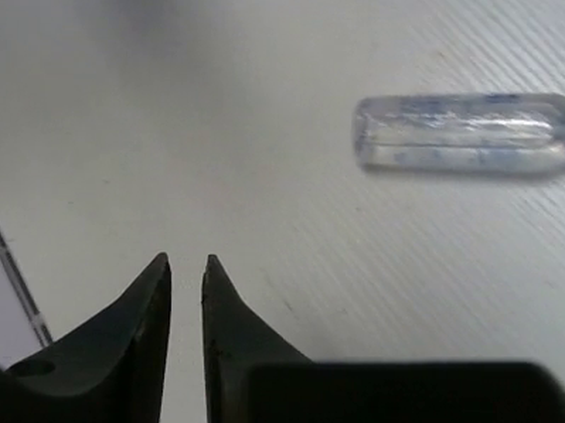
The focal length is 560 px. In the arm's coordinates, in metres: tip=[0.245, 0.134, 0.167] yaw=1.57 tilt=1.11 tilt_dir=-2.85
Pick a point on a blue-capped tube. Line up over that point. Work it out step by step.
Blue-capped tube: at (465, 133)
Spot straight below the gripper: (348, 278)
Error right in the image ~ 0.060 m
Error up in the image ~ 0.061 m
Image right, in the arm's axes = (cos(yaw), sin(yaw)) = (cos(1.57), sin(1.57)) = (0.001, 1.000)
Image up, in the arm's axes = (-sin(yaw), cos(yaw)) = (-1.000, 0.001)
Move = error right * image right + error up * image up = 0.060 * (0.001, 1.000) + 0.061 * (-1.000, 0.001) = (-0.061, 0.060) m
Goal = tip + move = (0.245, 0.134) + (-0.061, 0.060) = (0.184, 0.194) m
Distance to move = sqrt((-0.061)**2 + 0.060**2) = 0.086 m
Lined up already (within 0.02 m)? 0.086 >= 0.02, so no
